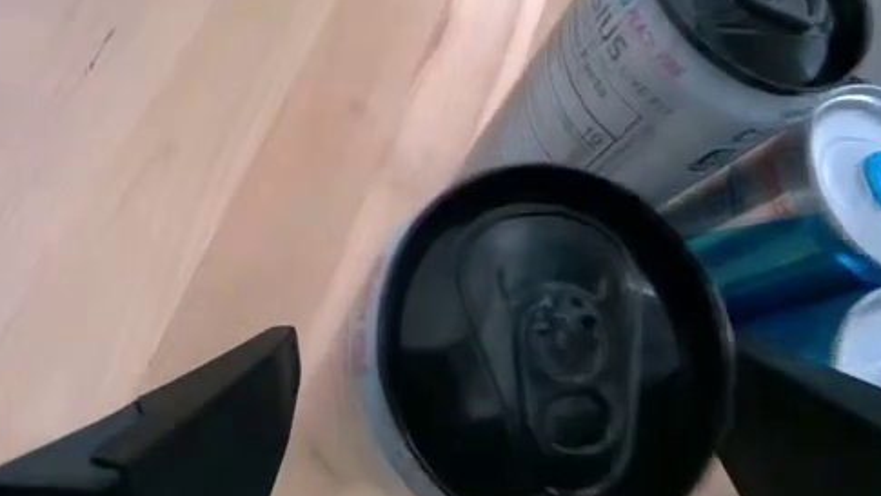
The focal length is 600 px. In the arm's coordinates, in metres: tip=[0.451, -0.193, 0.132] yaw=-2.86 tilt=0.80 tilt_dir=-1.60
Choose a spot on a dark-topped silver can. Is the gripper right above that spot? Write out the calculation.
Dark-topped silver can: pixel (547, 371)
Spot straight below the gripper: (483, 363)
Offset right in the picture ≈ 0.000 m
Offset up in the picture ≈ -0.006 m
Picture right, in the arm's axes = (cos(yaw), sin(yaw)) = (cos(-2.86), sin(-2.86)) = (-0.961, -0.278)
Picture up, in the arm's axes = (-sin(yaw), cos(yaw)) = (0.278, -0.961)
Move = offset right × picture right + offset up × picture up = 0.000 × (-0.961, -0.278) + (-0.006) × (0.278, -0.961) = (-0.002, 0.006) m
New position = tip + move = (0.451, -0.193) + (-0.002, 0.006) = (0.449, -0.187) m
Distance to move = √((-0.002)² + 0.006²) = 0.006 m
Lined up (within 0.02 m)? 0.006 < 0.02, so yes
